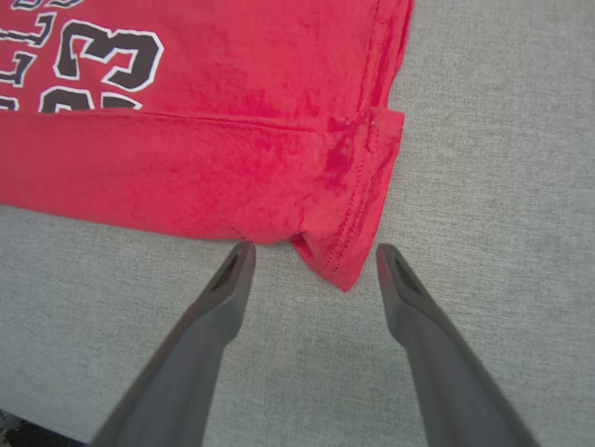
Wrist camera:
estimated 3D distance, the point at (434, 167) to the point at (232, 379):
6.0 in
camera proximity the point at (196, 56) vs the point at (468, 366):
the point at (468, 366)
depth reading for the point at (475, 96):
6.2 in
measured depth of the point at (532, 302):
5.5 in
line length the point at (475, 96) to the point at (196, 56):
6.3 in
